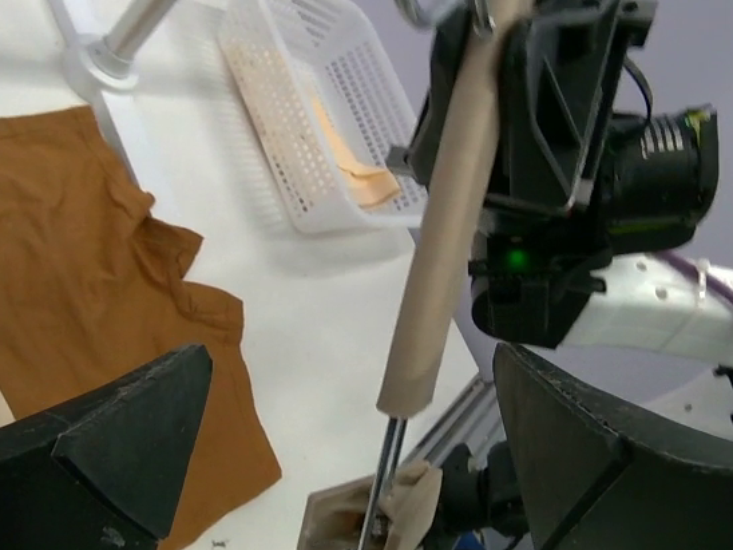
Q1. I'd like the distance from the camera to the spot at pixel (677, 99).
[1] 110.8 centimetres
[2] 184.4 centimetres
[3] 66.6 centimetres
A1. 3

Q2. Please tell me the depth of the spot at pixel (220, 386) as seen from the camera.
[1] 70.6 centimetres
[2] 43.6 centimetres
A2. 2

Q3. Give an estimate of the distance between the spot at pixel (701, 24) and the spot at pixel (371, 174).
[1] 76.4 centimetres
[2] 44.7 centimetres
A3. 2

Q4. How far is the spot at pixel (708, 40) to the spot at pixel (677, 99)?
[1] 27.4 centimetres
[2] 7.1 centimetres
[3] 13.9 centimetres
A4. 2

